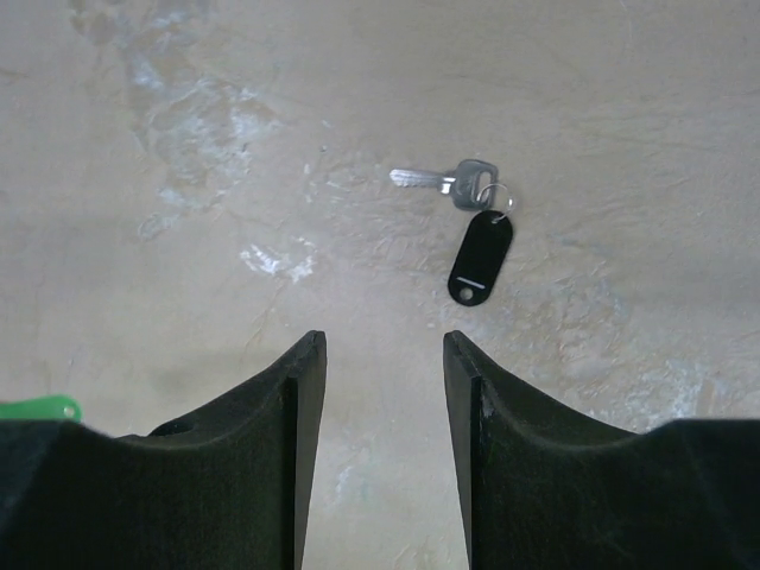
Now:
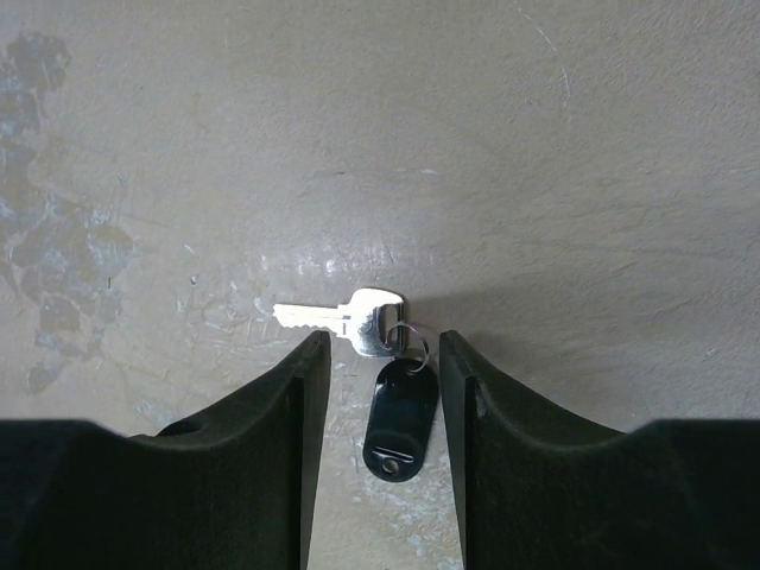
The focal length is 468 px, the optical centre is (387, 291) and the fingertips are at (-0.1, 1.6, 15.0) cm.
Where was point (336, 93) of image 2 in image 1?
[469, 20]
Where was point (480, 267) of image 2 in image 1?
[555, 149]
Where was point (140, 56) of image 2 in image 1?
out of view
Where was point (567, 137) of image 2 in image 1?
[625, 66]
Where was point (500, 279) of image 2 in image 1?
[567, 158]
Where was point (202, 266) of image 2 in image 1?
[334, 138]
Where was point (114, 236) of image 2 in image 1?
[258, 110]
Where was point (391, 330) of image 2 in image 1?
[484, 189]
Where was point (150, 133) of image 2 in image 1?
[310, 33]
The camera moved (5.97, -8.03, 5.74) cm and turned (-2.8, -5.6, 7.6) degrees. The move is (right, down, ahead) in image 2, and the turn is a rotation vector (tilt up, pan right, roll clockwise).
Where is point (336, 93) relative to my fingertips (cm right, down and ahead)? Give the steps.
Match in image 1: (469, 20)
Lens distortion: small
With the camera's turn undone = (469, 20) rotated by (2.8, 5.6, -7.6) degrees = (480, -29)
Disparity in x = 480 − 336 = 144 px
Pixels from centre = 480 − 387 = 93 px
Depth = (focal length × move right − pixels from centre × move ahead) / disparity = (468 × 5.97 − 93 × 5.74) / 144 = (2793.96 − 533.82) / 144 = 2260.14 / 144 = 15.7 cm
Right of the camera = (x − centre x) × depth / focal length = (336 − 387) × 15.7 / 468 = -1.7 cm
Down from the camera = (y − centre y) × depth / focal length = (93 − 291) × 15.7 / 468 = -6.6 cm
Offset = (right, down, depth) − fingertips = (-1.7, -6.6, 15.7) − (-0.1, 1.6, 15.0) = (-1.6, -8.2, 0.7) cm
Between the fingers? no
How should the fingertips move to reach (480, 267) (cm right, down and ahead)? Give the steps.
Match in image 1: (555, 149)
Lens distortion: small
With the camera's turn undone = (555, 149) rotated by (2.8, 5.6, -7.6) degrees = (589, 92)
Disparity in y = 92 − 267 = -175 px
Pixels from centre = 92 − 291 = -199 px
Depth = (focal length × move down − pixels from centre × move ahead) / disparity = (468 × (-8.03) − (-199) × 5.74) / (-175) = (-3758.04 − (-1142.26)) / (-175) = -2615.78 / (-175) = 14.9 cm
Right of the camera = (x − centre x) × depth / focal length = (480 − 387) × 14.9 / 468 = 3.0 cm
Down from the camera = (y − centre y) × depth / focal length = (267 − 291) × 14.9 / 468 = -0.8 cm
Offset = (right, down, depth) − fingertips = (3.0, -0.8, 14.9) − (-0.1, 1.6, 15.0) = (3.1, -2.4, -0.1) cm
Between the fingers? no
